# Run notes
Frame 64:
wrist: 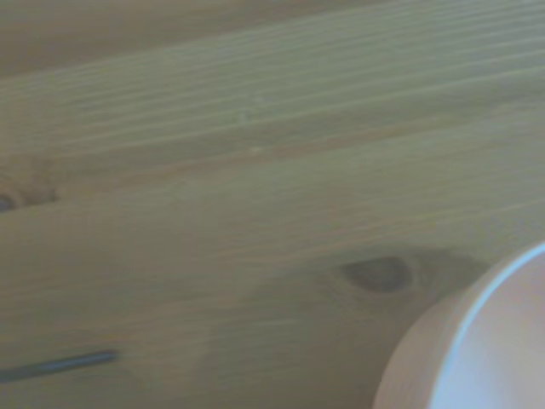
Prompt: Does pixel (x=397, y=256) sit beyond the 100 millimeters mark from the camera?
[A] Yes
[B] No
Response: [A] Yes

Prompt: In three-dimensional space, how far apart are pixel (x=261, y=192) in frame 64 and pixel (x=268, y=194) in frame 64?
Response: 3 millimeters

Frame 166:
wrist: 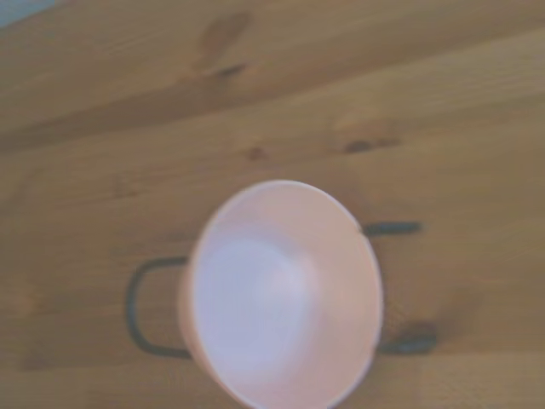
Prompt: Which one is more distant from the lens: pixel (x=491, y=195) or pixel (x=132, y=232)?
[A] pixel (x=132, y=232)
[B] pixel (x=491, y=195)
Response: [A] pixel (x=132, y=232)

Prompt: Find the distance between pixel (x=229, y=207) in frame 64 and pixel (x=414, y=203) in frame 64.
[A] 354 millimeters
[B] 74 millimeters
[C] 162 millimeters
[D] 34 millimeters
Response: [B] 74 millimeters

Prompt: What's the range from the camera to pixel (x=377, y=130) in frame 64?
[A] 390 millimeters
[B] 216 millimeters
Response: [B] 216 millimeters

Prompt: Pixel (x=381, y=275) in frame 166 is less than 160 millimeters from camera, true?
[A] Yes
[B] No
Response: [B] No

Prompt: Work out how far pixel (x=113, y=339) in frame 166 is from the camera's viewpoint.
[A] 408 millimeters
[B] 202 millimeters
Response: [A] 408 millimeters

